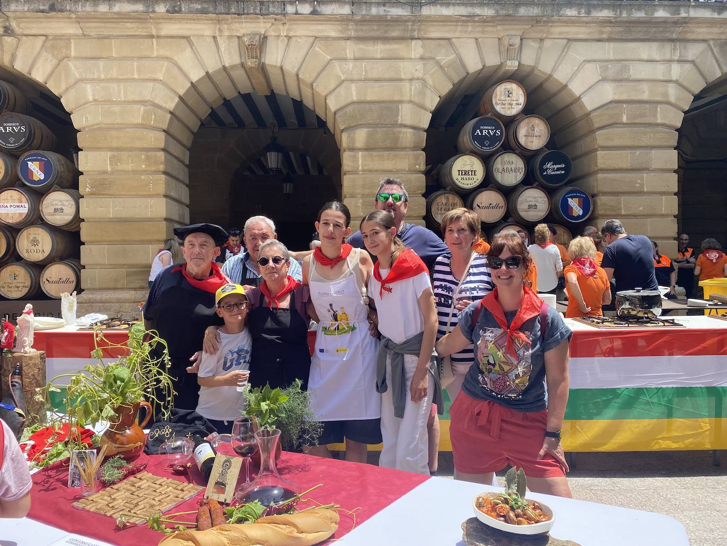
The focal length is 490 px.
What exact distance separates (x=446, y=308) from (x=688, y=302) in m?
5.10

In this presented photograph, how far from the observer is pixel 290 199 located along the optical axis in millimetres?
16672

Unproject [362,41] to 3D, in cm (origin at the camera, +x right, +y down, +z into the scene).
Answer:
(-2, -375, 797)

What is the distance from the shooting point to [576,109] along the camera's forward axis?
8.45 meters

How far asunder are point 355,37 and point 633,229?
5.61 meters

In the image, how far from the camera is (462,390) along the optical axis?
2.64 meters

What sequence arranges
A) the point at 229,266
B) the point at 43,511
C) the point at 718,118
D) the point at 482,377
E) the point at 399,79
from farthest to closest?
1. the point at 718,118
2. the point at 399,79
3. the point at 229,266
4. the point at 482,377
5. the point at 43,511

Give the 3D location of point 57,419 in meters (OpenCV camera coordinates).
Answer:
(-1.18, 0.57, 1.91)

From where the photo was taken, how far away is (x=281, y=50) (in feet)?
26.1

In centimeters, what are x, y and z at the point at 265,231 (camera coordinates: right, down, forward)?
(-71, -30, 356)

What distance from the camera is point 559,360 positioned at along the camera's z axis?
2.39m

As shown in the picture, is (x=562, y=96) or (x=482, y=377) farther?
(x=562, y=96)

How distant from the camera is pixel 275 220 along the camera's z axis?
1664 centimetres

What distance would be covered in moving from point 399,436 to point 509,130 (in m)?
6.80

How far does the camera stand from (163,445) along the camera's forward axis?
2.11 metres

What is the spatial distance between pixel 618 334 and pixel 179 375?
3.36 m

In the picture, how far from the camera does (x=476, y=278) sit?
9.91 feet

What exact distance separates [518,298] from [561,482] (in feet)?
2.90

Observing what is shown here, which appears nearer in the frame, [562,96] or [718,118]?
[562,96]

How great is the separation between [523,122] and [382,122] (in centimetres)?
239

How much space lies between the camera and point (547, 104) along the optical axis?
9.02 metres

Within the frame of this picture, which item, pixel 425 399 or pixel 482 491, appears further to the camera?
pixel 425 399

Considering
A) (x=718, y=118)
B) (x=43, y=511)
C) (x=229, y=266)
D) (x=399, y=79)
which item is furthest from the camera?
(x=718, y=118)
